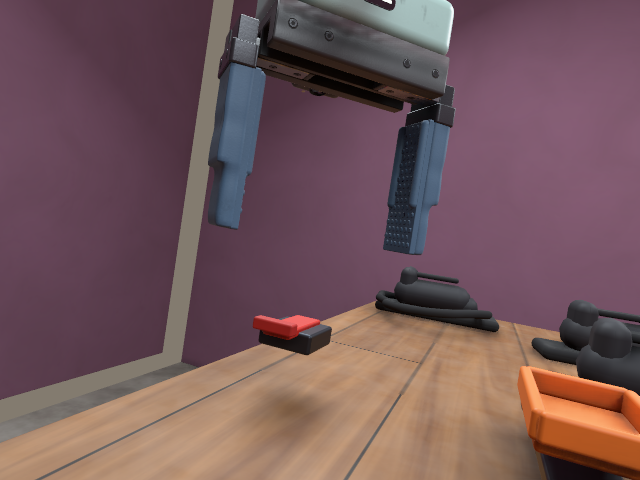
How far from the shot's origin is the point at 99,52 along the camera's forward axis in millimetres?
1959

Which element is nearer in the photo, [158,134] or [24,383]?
[24,383]

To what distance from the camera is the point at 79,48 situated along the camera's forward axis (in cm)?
186.8

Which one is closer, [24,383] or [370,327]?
[370,327]

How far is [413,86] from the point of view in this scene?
22.1 cm

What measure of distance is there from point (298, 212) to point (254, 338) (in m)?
0.729

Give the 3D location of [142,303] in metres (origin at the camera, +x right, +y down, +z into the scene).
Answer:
(-0.996, 0.356, 2.436)

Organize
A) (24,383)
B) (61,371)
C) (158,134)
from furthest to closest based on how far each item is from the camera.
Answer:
(158,134), (61,371), (24,383)

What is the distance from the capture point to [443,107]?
23.7 centimetres

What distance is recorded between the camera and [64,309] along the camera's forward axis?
1985mm

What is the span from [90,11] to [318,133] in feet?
3.775

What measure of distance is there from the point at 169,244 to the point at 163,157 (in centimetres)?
50.9

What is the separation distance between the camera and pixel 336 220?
87.57 inches

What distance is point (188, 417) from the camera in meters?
0.326

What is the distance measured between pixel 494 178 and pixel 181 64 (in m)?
1.788

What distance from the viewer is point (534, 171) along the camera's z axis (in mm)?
1899

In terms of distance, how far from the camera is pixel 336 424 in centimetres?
35.2

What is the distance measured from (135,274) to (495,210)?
186.3 centimetres

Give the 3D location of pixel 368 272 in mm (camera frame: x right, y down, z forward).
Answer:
(241, 161, 2153)

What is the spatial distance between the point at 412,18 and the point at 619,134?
1.999m

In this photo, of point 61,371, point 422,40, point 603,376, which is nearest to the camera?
point 422,40

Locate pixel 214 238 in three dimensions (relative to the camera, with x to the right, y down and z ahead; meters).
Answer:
(-0.605, -0.009, 2.490)

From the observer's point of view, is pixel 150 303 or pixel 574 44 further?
pixel 150 303
